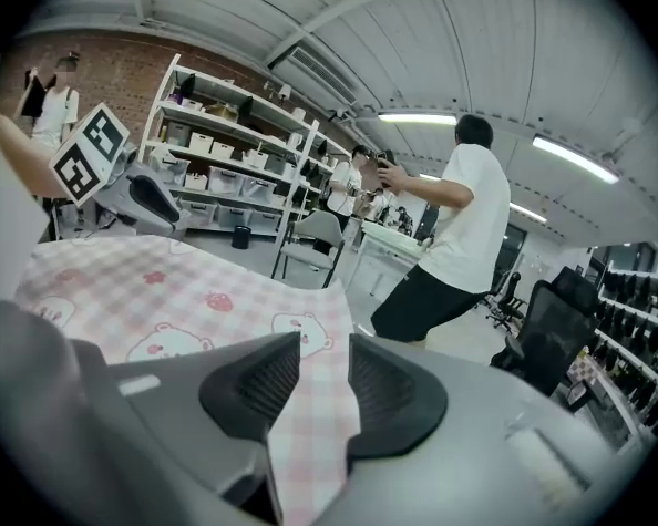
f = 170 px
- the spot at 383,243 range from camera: 1.3 metres
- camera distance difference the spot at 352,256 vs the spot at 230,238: 1.3 metres
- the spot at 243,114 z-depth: 1.4 metres
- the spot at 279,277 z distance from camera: 1.8 metres
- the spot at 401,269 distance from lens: 1.4 metres
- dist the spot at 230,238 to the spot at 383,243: 2.1 metres
